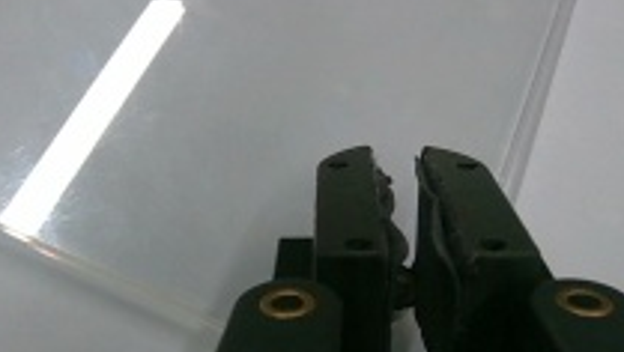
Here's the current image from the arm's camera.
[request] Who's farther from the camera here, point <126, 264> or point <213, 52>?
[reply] Point <213, 52>.
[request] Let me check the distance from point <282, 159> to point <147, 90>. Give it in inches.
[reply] Approx. 1.1 inches.
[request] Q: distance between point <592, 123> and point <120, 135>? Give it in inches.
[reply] Approx. 3.8 inches.
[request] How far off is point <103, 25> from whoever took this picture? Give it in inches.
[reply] Approx. 5.3 inches.
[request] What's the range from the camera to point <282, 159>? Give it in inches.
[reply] Approx. 4.9 inches.
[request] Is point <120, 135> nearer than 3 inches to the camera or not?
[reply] No.
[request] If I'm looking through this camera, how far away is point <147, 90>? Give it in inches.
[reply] Approx. 5.1 inches.
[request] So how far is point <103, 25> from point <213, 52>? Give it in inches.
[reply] Approx. 0.9 inches.
